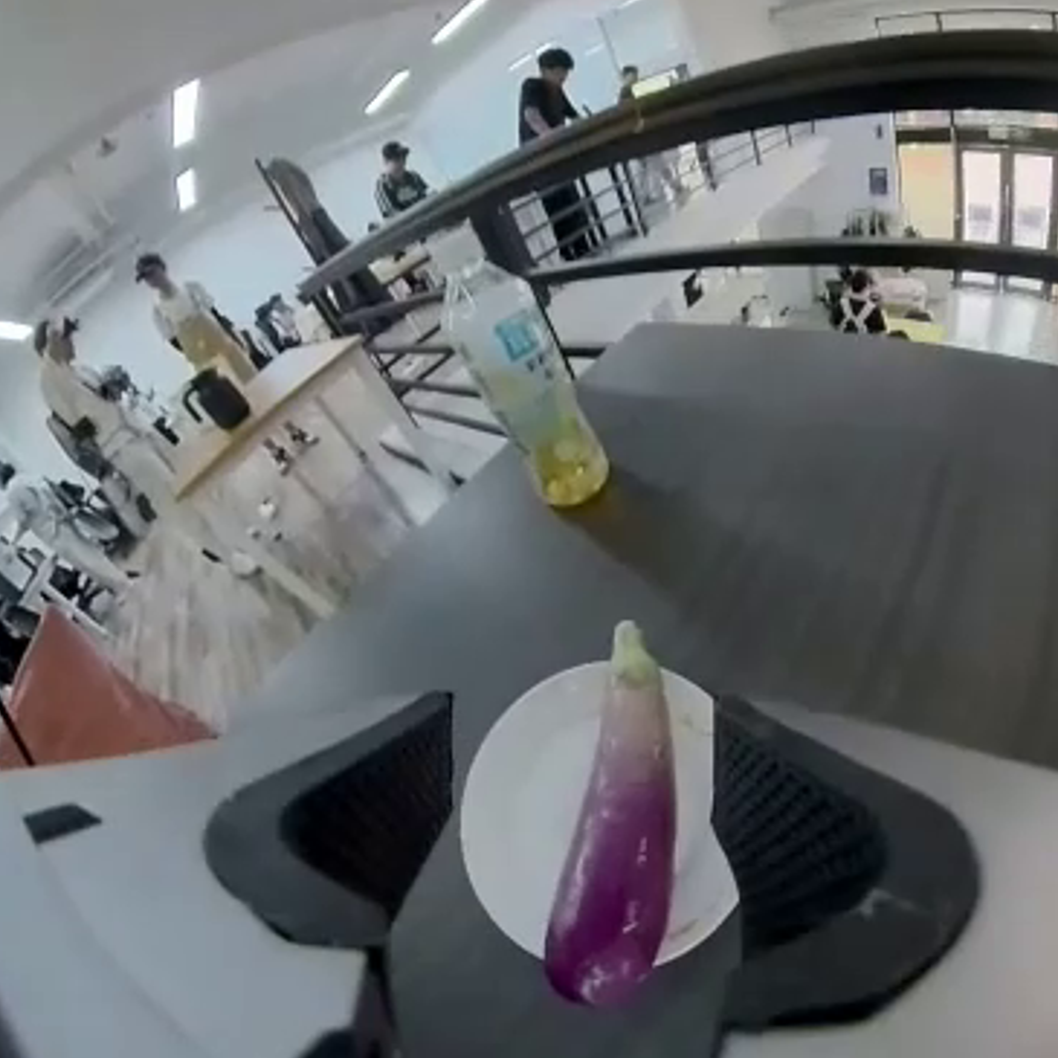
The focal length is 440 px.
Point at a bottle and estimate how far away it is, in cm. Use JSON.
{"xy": [537, 407], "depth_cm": 29.7}
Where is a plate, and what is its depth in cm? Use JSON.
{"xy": [514, 839], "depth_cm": 18.5}
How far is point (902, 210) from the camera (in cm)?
458.8
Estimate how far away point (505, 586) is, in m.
0.321
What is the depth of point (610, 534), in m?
0.319
